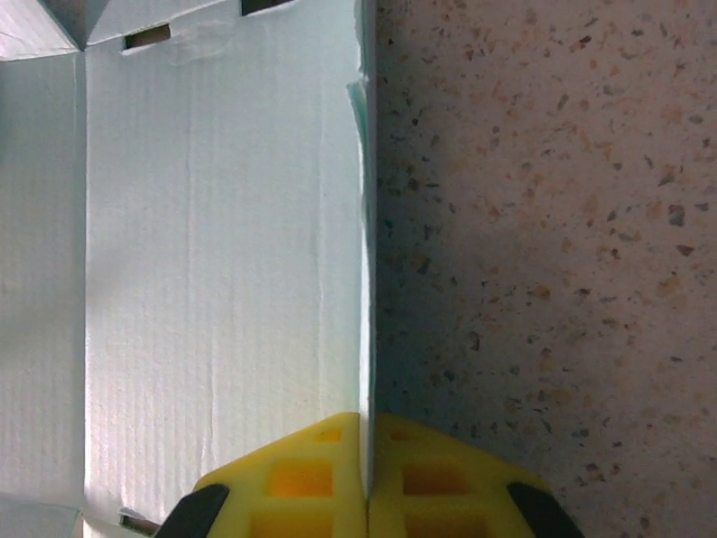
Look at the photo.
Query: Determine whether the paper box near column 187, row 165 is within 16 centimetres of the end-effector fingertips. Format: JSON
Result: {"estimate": true}
